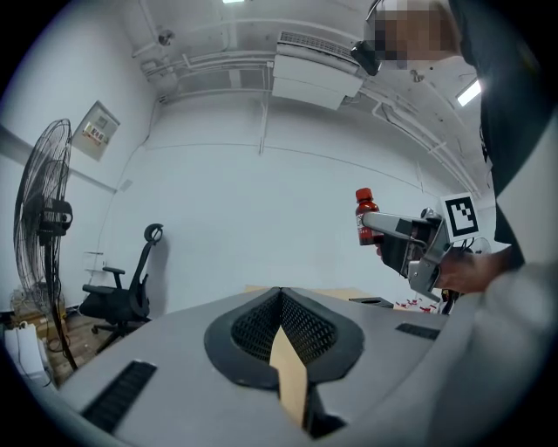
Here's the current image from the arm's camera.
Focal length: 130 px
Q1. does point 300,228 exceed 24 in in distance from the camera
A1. yes

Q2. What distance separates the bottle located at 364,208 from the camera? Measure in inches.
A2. 8.3 in

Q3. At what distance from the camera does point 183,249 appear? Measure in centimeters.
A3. 104.7 cm

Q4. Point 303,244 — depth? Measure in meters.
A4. 1.168 m

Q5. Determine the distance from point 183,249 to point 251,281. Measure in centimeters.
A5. 69.6 cm

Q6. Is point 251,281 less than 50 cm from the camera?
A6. no

